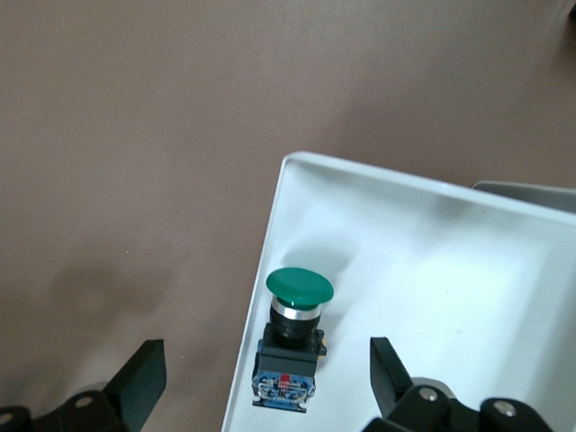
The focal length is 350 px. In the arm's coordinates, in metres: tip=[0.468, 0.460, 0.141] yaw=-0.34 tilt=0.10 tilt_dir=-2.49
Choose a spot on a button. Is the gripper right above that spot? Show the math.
Button: at (292, 337)
Spot straight below the gripper: (271, 322)
Offset right in the image: about 0.012 m
Offset up in the image: about -0.006 m
Image right, in the arm's axes = (cos(yaw), sin(yaw)) = (cos(-0.34), sin(-0.34)) = (0.943, -0.333)
Image up, in the arm's axes = (-sin(yaw), cos(yaw)) = (0.333, 0.943)
Move = offset right * image right + offset up * image up = 0.012 * (0.943, -0.333) + (-0.006) * (0.333, 0.943) = (0.009, -0.010) m
Goal = tip + move = (0.468, 0.460) + (0.009, -0.010) = (0.477, 0.450) m
Distance to move = sqrt(0.009^2 + (-0.010)^2) = 0.013 m
Lined up (within 0.02 m)? 0.013 < 0.02, so yes
